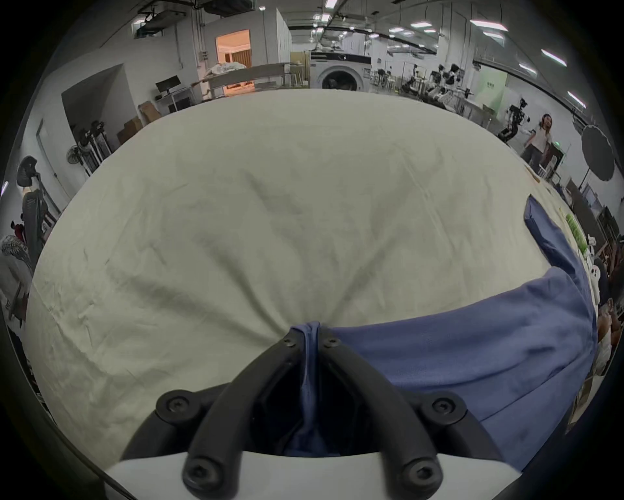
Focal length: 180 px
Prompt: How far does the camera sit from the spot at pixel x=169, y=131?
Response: roughly 13.5 inches

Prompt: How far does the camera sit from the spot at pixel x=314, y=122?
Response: roughly 10.9 inches

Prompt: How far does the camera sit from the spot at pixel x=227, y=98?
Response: roughly 22.0 inches

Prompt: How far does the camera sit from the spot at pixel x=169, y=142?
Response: roughly 11.1 inches

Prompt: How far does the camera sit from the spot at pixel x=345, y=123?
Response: roughly 10.9 inches

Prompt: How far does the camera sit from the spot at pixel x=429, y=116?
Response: roughly 16.5 inches

